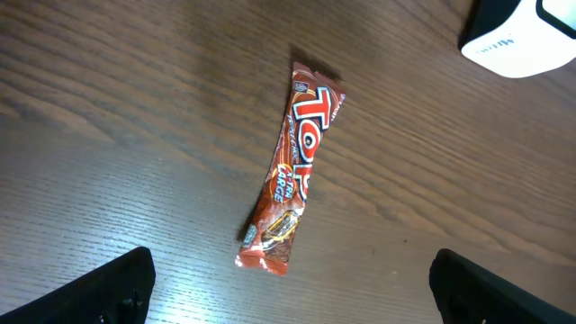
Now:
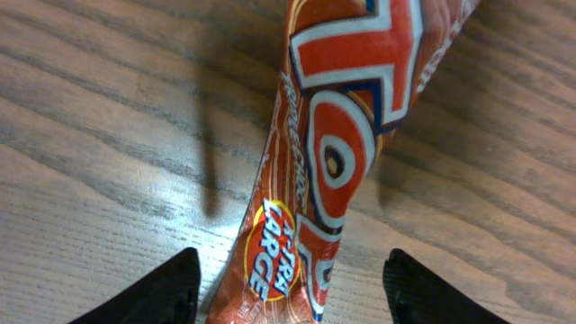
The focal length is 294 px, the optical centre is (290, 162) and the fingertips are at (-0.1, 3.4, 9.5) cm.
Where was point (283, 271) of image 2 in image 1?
[288, 190]
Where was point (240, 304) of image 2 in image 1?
[270, 207]
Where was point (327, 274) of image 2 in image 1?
[308, 180]
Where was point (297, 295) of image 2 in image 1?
[295, 196]
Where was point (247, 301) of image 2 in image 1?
[274, 205]
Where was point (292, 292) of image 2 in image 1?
[292, 196]
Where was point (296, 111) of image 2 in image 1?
[293, 127]
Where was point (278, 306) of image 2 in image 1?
[287, 203]
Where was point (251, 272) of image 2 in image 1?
[274, 194]
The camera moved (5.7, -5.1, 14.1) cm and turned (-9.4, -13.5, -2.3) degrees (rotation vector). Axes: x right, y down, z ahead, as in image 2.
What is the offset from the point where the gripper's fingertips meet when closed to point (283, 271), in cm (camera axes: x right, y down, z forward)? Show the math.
Same point in image 1: (288, 190)
Lens distortion: small
Corrected for the turn = (288, 190) rotated by (9.4, 13.5, 2.3) degrees = (358, 143)
Shift in y = 143 - 271 = -128 px
Pixels from centre = 143 - 162 = -19 px
Depth = (focal length · move down - pixels from centre · move ahead) / shift = (294 · (-5.1) - (-19) · 14.1) / (-128) = (-1499.4 - (-267.9)) / (-128) = -1231.5 / (-128) = 9.6 cm
Right of the camera = (x - centre x) · depth / focal length = (283 - 290) · 9.6 / 294 = -0.2 cm
Down from the camera = (y - centre y) · depth / focal length = (271 - 162) · 9.6 / 294 = 3.6 cm
From the fingertips = (right, down, depth) - fingertips = (-0.2, 3.6, 9.6) - (-0.1, 3.4, 9.5) = (-0.1, 0.2, 0.1) cm
Is that point where the fingertips would close? yes
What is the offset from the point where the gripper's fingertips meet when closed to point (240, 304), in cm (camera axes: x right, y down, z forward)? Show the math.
Same point in image 1: (270, 207)
Lens distortion: small
Corrected for the turn = (270, 207) rotated by (9.4, 13.5, 2.3) degrees = (339, 159)
Shift in y = 159 - 304 = -145 px
Pixels from centre = 159 - 162 = -3 px
Depth = (focal length · move down - pixels from centre · move ahead) / shift = (294 · (-5.1) - (-3) · 14.1) / (-145) = (-1499.4 - (-42.3)) / (-145) = -1457.1 / (-145) = 10.0 cm
Right of the camera = (x - centre x) · depth / focal length = (240 - 290) · 10.0 / 294 = -1.7 cm
Down from the camera = (y - centre y) · depth / focal length = (304 - 162) · 10.0 / 294 = 4.8 cm
From the fingertips = (right, down, depth) - fingertips = (-1.7, 4.8, 10.0) - (-0.1, 3.4, 9.5) = (-1.6, 1.4, 0.5) cm
Is that point where the fingertips would close? maybe
